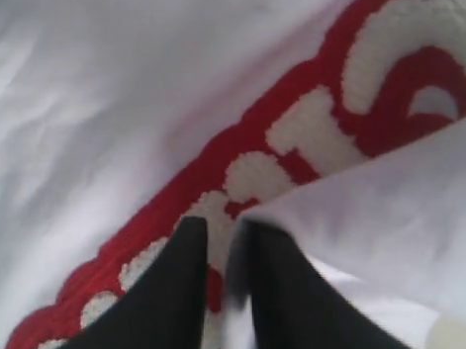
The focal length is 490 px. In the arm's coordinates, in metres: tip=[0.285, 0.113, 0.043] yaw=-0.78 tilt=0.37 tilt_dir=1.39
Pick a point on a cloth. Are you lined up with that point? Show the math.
Cloth: pixel (25, 200)
Where the gripper would land: (252, 204)
Error right in the image ≈ -0.086 m
Error up in the image ≈ -0.004 m
Image right, in the arm's axes = (cos(yaw), sin(yaw)) = (cos(-0.78), sin(-0.78)) = (0.711, -0.703)
Image up, in the arm's axes = (-sin(yaw), cos(yaw)) = (0.703, 0.711)
Move = error right × image right + error up × image up = -0.086 × (0.711, -0.703) + (-0.004) × (0.703, 0.711) = (-0.064, 0.058) m
Target = tip + move = (0.285, 0.113) + (-0.064, 0.058) = (0.221, 0.171) m
Length of the move = √((-0.064)² + 0.058²) = 0.086 m
Lined up (within 0.02 m)? 0.086 ≥ 0.02, so no
